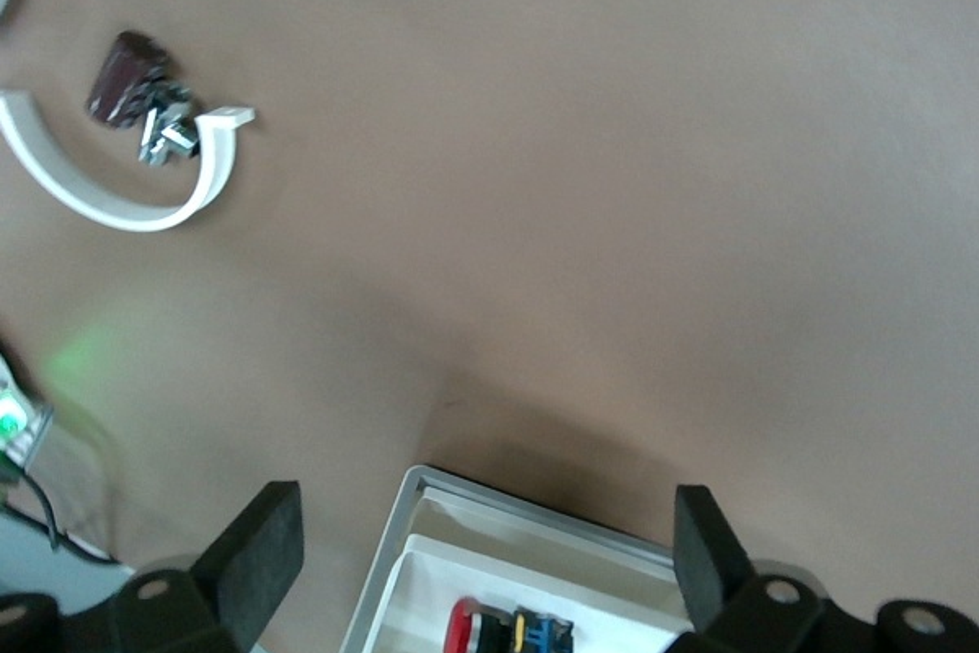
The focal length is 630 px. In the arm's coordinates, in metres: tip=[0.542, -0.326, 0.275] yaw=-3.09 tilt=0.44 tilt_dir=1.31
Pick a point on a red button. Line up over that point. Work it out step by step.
Red button: at (491, 637)
Where the gripper would land: (571, 166)
Gap right in the image ≈ -0.052 m
Gap up in the image ≈ -0.369 m
Image right, in the arm's axes = (cos(yaw), sin(yaw)) = (cos(-3.09), sin(-3.09)) = (-0.999, -0.052)
Image up, in the arm's axes = (-sin(yaw), cos(yaw)) = (0.052, -0.999)
Move = gap right · image right + gap up · image up = -0.052 · (-0.999, -0.052) + (-0.369) · (0.052, -0.999) = (0.033, 0.371) m
New position = tip + move = (0.542, -0.326) + (0.033, 0.371) = (0.575, 0.045) m
Length of the move = √(0.033² + 0.371²) = 0.372 m
Lined up before the move (within 0.02 m)? 0.372 ≥ 0.02, so no
